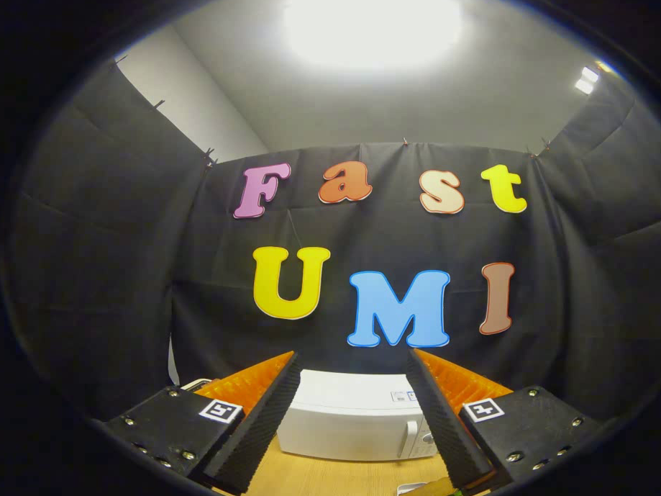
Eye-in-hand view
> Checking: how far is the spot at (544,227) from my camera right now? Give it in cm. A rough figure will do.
65
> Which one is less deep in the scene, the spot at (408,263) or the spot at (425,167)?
spot at (408,263)
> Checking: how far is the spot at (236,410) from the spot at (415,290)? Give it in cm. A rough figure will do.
73
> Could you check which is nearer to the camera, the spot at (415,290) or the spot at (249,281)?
spot at (415,290)
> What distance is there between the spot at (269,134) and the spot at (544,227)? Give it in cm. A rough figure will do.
277
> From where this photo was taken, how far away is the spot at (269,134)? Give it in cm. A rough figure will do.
241
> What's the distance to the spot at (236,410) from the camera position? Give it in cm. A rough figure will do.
7
